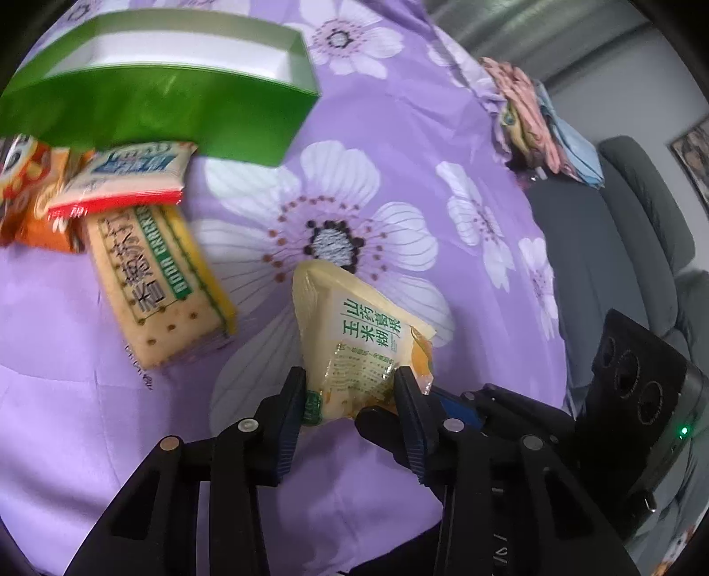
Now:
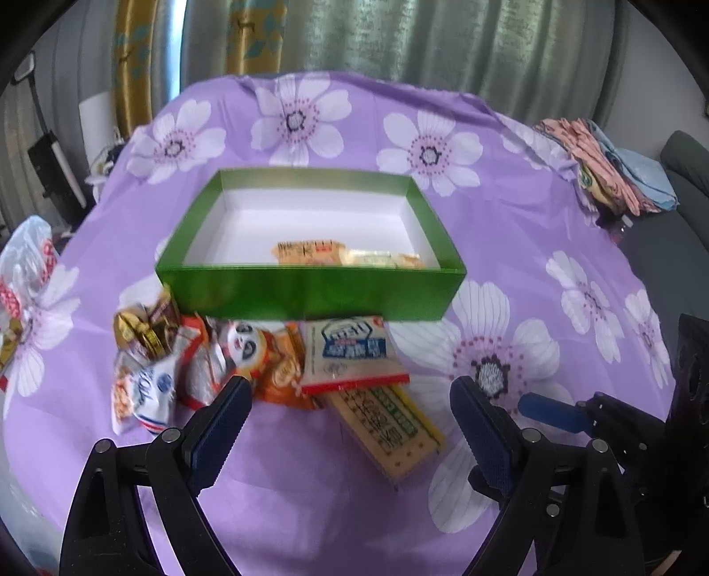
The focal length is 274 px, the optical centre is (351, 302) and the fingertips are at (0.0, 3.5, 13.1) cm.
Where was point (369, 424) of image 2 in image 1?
[123, 272]
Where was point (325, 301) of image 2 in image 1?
[139, 121]
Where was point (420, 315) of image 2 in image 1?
[252, 155]
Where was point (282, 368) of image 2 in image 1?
[47, 192]
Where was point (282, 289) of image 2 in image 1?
[98, 107]
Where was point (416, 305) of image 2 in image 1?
[246, 136]
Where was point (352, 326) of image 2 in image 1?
[150, 147]
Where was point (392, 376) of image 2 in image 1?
[157, 194]
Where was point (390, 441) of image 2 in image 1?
[145, 301]
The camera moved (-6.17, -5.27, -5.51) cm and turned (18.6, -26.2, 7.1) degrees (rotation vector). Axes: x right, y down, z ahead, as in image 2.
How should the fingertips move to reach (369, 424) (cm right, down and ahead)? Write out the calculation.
Same point in image 1: (123, 272)
Lens distortion: too large to triangulate
Depth by eye ≈ 17.5 cm
Right of the camera ≈ 1.2 cm
Down from the camera ≈ 8.3 cm
From the fingertips = (right, down, depth) − fingertips = (1.2, 8.3, 17.5) − (0.0, 3.5, 13.1) = (1.2, 4.8, 4.4) cm
Between the fingers? no
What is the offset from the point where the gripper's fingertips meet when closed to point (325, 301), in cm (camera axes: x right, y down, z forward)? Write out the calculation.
Same point in image 1: (139, 121)
Lens distortion: too large to triangulate
Depth by eye ≈ 22.9 cm
Right of the camera = (x − centre x) × depth ÷ focal length = (325 − 351) × 22.9 ÷ 274 = -2.2 cm
Down from the camera = (y − centre y) × depth ÷ focal length = (301 − 302) × 22.9 ÷ 274 = -0.1 cm
From the fingertips = (right, down, depth) − fingertips = (-2.2, -0.1, 22.9) − (0.0, 3.5, 13.1) = (-2.2, -3.6, 9.8) cm
Between the fingers? no
